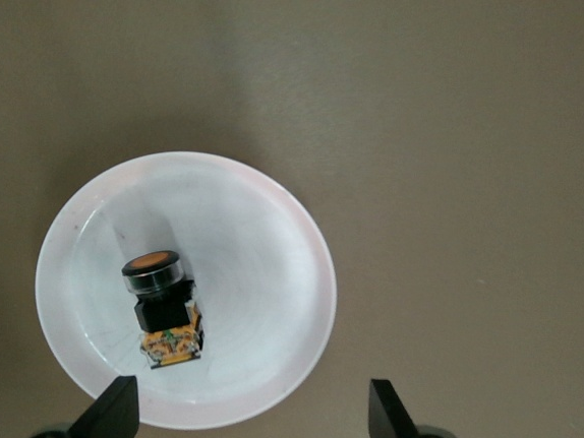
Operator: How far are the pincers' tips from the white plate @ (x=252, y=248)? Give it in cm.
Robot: ~10.9 cm.
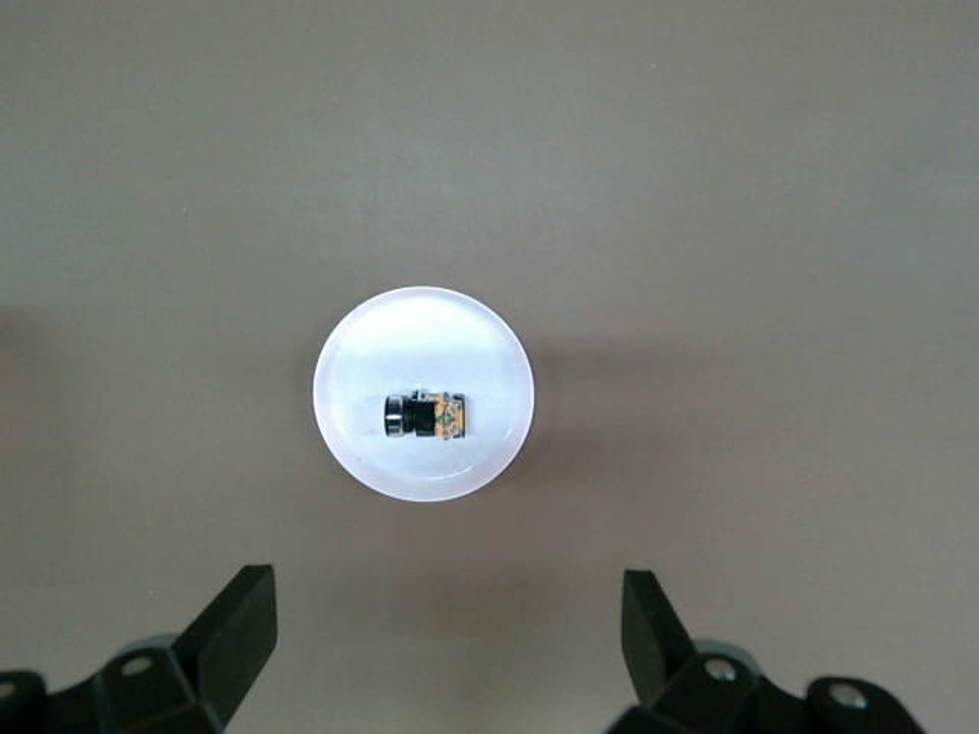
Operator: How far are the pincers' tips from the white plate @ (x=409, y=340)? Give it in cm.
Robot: ~35.5 cm.
